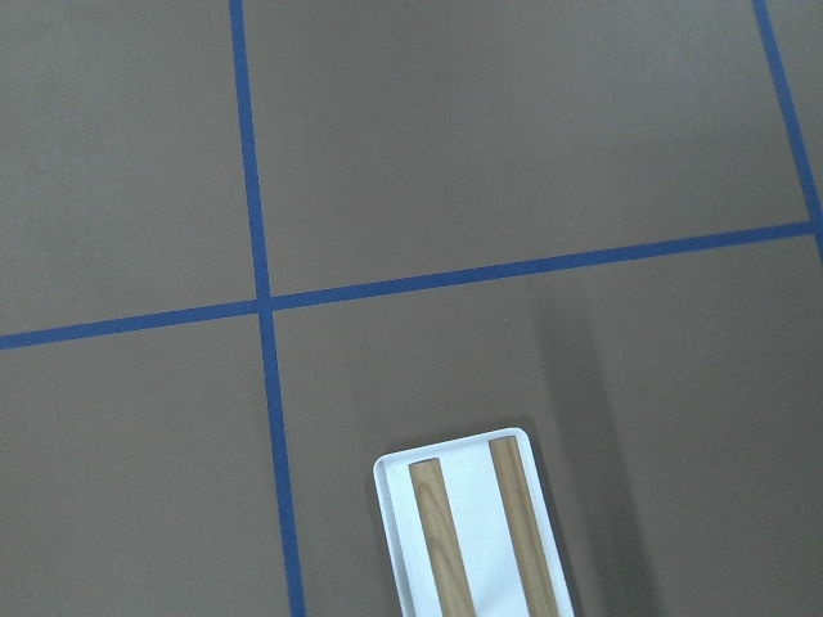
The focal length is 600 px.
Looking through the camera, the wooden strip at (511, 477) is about 34.9 centimetres away.
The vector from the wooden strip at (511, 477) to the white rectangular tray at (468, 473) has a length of 5.4 centimetres.
